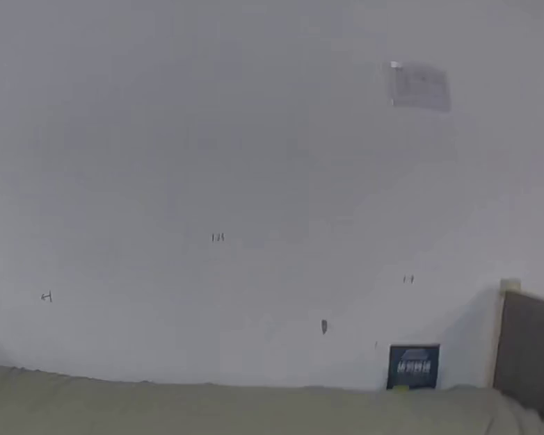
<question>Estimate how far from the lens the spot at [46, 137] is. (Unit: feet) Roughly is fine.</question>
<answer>4</answer>
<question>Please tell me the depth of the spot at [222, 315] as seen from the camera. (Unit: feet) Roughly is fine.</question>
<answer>4</answer>
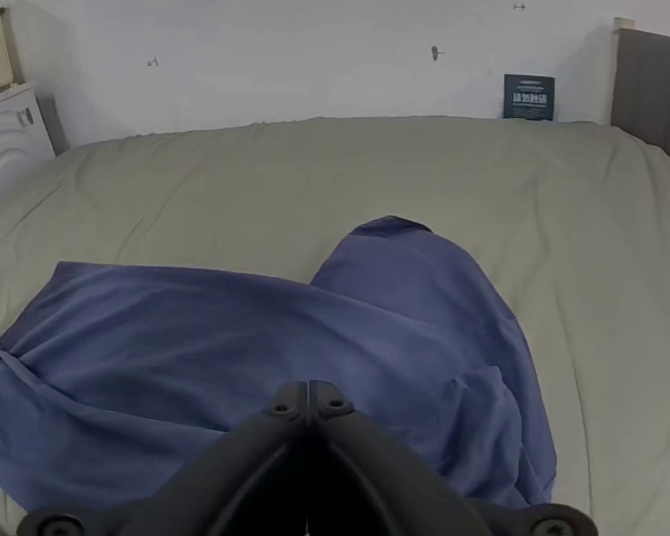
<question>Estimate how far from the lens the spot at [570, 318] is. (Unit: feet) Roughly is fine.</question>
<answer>1</answer>
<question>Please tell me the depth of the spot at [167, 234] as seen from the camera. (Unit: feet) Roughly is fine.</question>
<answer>2</answer>
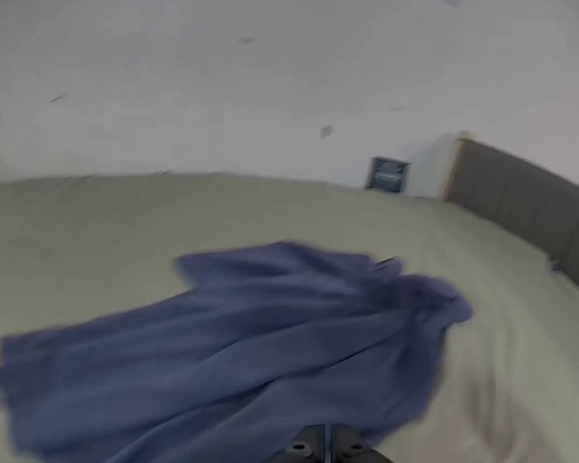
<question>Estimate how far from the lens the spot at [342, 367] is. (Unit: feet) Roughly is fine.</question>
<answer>1</answer>
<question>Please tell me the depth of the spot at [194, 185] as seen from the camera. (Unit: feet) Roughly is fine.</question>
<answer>3</answer>
